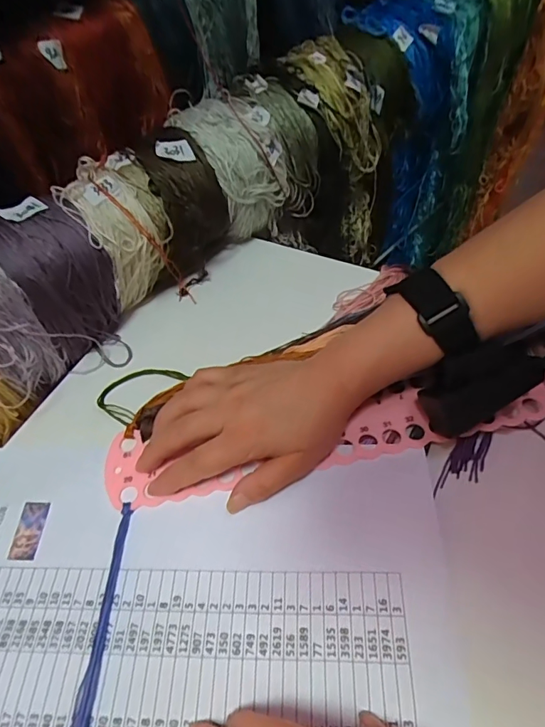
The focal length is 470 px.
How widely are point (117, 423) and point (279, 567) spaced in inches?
5.91

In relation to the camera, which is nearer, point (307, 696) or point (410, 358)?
point (307, 696)

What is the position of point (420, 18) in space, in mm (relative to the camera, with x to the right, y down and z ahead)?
(144, -336, 458)

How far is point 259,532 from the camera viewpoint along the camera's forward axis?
0.283m

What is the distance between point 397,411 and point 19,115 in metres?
0.401

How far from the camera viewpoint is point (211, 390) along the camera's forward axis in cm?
30.3

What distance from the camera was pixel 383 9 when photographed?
44.7cm

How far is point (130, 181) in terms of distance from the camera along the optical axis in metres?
0.348

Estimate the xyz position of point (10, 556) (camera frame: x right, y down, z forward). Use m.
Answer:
(-0.158, 0.116, 0.283)

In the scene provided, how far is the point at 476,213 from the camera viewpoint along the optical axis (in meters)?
0.823

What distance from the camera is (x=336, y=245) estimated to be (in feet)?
1.713

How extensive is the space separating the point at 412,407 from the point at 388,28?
37.2cm

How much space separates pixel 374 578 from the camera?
0.857ft

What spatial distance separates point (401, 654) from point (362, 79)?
0.449 meters

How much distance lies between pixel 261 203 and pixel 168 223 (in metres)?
0.091

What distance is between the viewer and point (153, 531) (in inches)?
11.28

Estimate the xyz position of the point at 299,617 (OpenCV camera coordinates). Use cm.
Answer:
(1.5, 13.8, 25.4)

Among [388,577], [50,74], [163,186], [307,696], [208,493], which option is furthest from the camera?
[50,74]

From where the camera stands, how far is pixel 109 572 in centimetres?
27.5

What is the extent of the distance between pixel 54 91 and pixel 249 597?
44.2 cm

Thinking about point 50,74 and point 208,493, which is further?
point 50,74

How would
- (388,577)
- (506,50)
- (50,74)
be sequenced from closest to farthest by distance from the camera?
(388,577)
(50,74)
(506,50)

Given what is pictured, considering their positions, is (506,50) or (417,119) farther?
(506,50)
